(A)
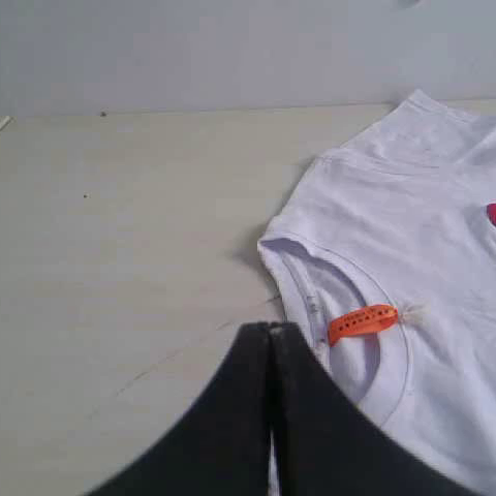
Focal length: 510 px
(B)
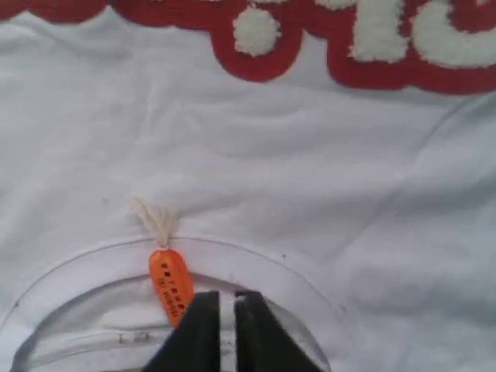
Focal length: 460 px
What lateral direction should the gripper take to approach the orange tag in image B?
left
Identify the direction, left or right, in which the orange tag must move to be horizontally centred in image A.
left
